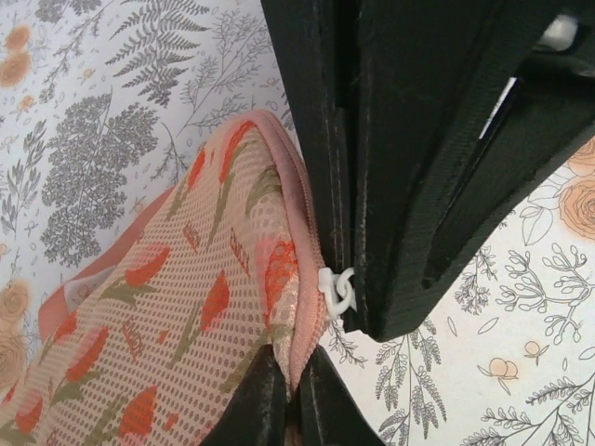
Q1. Identify the one closer to the camera: point 310,395 or point 375,357. Tell me briefly.
A1. That's point 310,395.

Q2. From the camera, how far is the laundry bag at 166,297? Tell me briefly.
A2. Somewhere near 15.6 cm.

Q3. Measure how far point 310,395 and the laundry bag at 166,297 are from each other. Tell me briefly.
A3. About 10.3 cm.

